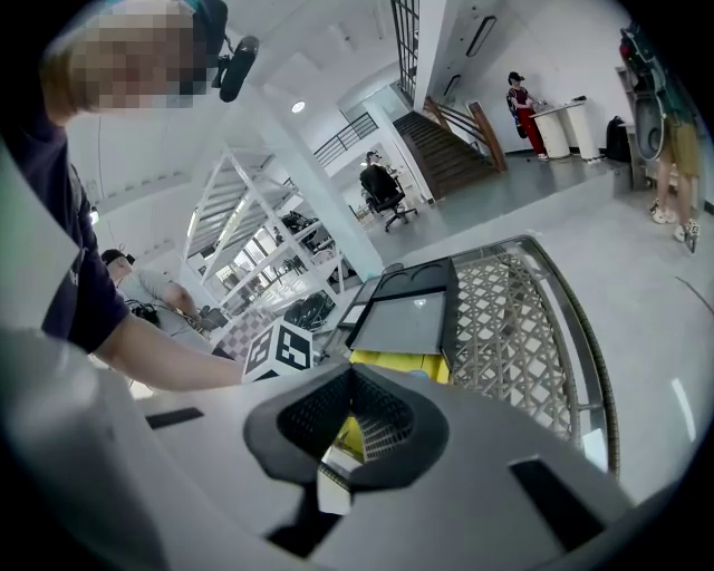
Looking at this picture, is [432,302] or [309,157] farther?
[309,157]

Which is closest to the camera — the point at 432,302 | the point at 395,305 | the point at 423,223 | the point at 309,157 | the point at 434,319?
the point at 434,319

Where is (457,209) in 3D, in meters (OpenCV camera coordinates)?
(1.292, -0.930, 1.841)

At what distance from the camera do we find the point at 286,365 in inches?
6.55

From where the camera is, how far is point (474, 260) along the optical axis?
17.26 inches

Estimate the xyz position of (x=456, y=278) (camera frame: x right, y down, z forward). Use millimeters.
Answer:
(252, -11, 383)

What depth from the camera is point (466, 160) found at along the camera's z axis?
251.1cm

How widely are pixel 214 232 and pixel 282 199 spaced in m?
1.331

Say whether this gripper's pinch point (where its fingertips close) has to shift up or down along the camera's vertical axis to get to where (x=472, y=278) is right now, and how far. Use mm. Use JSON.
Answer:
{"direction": "up", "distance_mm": 65}

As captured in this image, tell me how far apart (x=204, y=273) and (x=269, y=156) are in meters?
1.666

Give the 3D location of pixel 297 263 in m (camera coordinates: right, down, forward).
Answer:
(-1.584, -0.515, 4.431)

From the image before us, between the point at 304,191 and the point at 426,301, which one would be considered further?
the point at 304,191

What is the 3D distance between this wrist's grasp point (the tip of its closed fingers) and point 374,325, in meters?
0.274

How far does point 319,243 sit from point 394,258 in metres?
1.775

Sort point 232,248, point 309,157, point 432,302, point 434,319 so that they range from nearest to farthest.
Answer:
point 434,319, point 432,302, point 309,157, point 232,248

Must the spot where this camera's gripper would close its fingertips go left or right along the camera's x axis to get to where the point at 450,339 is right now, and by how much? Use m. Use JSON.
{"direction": "right", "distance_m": 0.161}

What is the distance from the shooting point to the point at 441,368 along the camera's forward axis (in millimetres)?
222

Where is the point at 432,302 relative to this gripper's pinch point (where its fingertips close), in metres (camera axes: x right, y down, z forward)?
(0.160, -0.013, 0.212)

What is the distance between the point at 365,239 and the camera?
167.9cm

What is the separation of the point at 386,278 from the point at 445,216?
1896mm

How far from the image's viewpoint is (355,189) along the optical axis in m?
6.276

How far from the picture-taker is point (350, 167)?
5.910 m

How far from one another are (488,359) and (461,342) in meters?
0.063

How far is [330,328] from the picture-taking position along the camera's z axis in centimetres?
155.8

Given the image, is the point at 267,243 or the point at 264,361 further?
the point at 267,243

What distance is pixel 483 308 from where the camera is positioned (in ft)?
1.026

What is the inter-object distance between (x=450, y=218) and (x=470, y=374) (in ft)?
6.574
